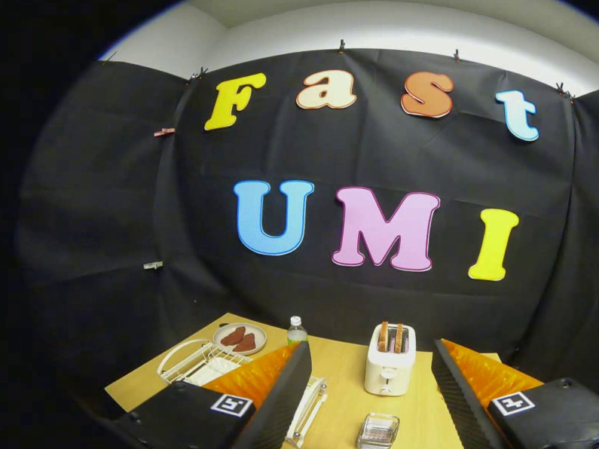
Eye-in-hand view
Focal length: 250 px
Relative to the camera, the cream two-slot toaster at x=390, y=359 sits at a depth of 46.5 cm.
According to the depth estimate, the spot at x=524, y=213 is 60.3 cm from the camera.
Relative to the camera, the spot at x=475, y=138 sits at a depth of 66.0 cm.
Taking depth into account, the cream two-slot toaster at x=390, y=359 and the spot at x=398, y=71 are 111.7 cm apart.
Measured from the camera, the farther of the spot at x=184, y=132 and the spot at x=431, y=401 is the spot at x=184, y=132.
